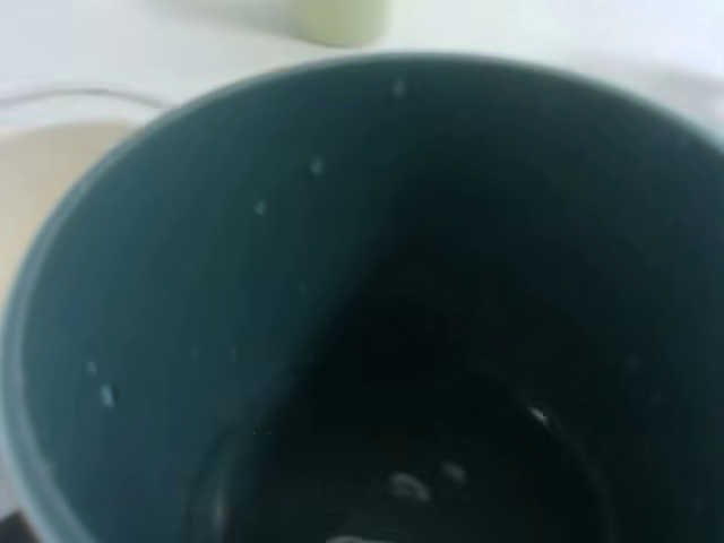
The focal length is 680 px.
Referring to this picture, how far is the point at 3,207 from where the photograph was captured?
0.22 metres

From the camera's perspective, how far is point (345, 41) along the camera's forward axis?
301 mm
